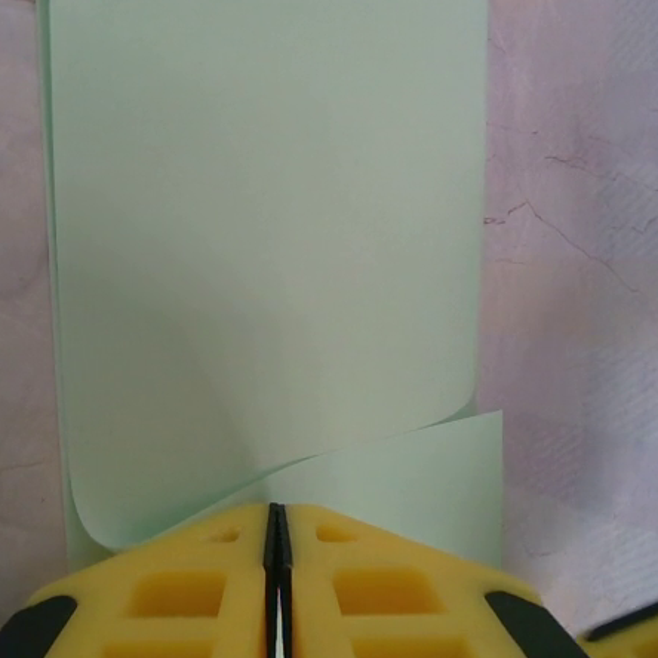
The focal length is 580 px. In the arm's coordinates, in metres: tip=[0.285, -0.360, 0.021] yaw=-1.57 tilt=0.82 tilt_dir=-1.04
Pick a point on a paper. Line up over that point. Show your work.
Paper: at (266, 141)
Spot straight below the gripper: (259, 525)
Error right in the image ≈ 0.000 m
Error up in the image ≈ 0.061 m
Image right, in the arm's axes = (cos(yaw), sin(yaw)) = (cos(-1.57), sin(-1.57)) = (0.001, -1.000)
Image up, in the arm's axes = (-sin(yaw), cos(yaw)) = (1.000, 0.001)
Move = error right * image right + error up * image up = 0.000 * (0.001, -1.000) + 0.061 * (1.000, 0.001) = (0.061, 0.000) m
New position = tip + move = (0.285, -0.360) + (0.061, 0.000) = (0.346, -0.360) m
Length of the move = sqrt(0.061^2 + 0.000^2) = 0.061 m
Lined up to begin with (within 0.02 m)? 0.061 >= 0.02, so no
